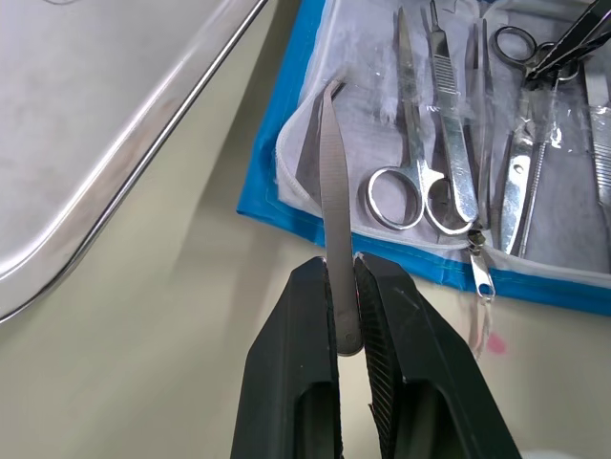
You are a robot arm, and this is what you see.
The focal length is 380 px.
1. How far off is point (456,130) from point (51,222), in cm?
16.8
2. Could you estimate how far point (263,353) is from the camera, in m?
0.066
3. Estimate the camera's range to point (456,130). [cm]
16.1
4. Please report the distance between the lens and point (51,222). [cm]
13.8
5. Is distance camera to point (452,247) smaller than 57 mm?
Nope
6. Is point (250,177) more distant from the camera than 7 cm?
Yep
